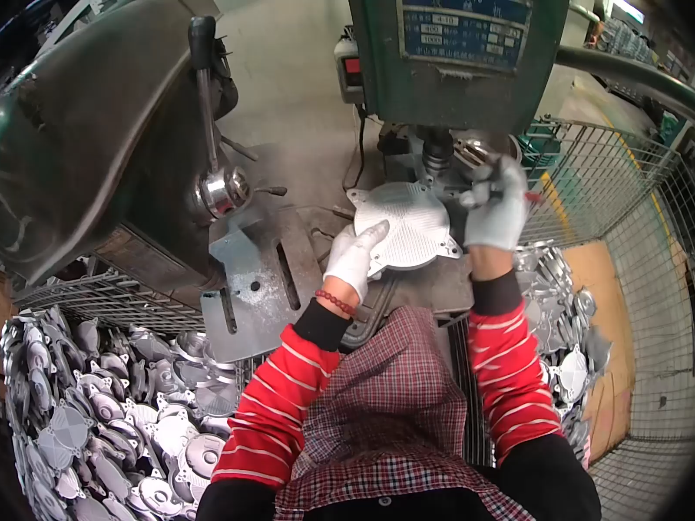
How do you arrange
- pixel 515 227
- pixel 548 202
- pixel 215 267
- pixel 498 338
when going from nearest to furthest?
pixel 515 227 < pixel 498 338 < pixel 215 267 < pixel 548 202

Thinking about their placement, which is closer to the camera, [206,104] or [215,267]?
[206,104]

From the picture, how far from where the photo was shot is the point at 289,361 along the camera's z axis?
0.31m

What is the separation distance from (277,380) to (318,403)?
0.848 feet

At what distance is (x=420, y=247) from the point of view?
363 mm

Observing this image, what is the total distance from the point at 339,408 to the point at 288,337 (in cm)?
29.0

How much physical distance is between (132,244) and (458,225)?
423mm

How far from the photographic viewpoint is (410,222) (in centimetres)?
37.7

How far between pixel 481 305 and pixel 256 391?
0.32 metres

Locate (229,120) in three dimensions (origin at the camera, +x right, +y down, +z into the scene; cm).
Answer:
(-59.8, -71.3, 112.7)

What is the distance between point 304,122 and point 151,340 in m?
1.16

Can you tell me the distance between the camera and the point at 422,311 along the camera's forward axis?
649 millimetres

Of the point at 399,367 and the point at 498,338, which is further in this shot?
the point at 399,367

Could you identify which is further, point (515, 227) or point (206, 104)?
point (515, 227)

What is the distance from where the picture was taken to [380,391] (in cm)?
51.9

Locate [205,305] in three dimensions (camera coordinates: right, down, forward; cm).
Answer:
(-28.1, 9.0, 47.4)

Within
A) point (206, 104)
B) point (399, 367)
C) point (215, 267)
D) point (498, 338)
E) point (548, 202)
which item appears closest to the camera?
point (206, 104)

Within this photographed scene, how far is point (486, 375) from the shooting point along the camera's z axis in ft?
1.04

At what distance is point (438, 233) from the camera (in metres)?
0.36

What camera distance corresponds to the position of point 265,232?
0.52 m

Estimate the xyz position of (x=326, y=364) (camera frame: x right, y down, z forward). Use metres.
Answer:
(-0.026, 0.129, 0.315)

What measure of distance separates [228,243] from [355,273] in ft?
1.07

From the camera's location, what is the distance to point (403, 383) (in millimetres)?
510
